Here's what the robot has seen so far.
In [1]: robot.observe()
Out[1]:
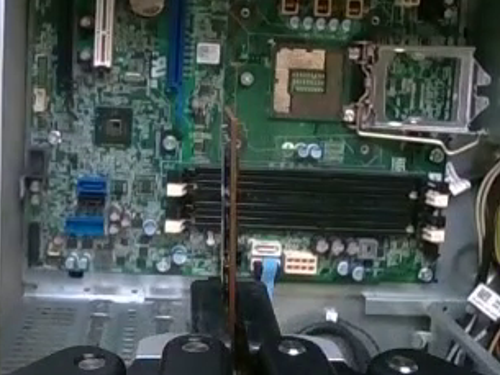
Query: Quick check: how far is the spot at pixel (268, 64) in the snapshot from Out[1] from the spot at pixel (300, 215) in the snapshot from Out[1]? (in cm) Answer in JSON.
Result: {"estimate_cm": 8.9}
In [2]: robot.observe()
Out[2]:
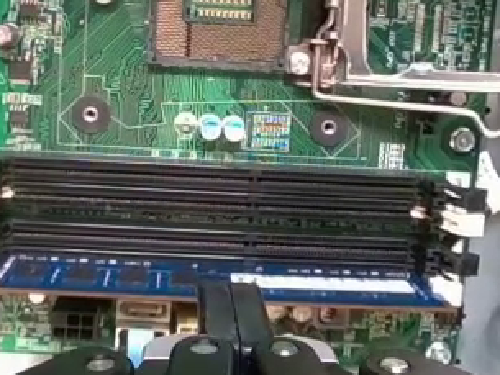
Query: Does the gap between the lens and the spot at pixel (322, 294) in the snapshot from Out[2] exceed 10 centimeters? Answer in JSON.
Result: {"estimate": true}
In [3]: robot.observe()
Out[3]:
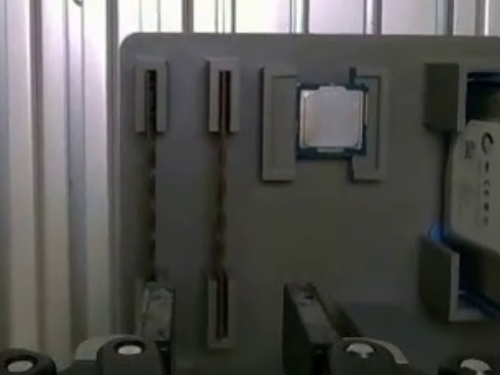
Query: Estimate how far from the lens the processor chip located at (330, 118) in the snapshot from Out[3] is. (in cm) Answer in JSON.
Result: {"estimate_cm": 33.4}
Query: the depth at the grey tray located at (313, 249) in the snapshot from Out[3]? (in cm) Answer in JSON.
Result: {"estimate_cm": 35.6}
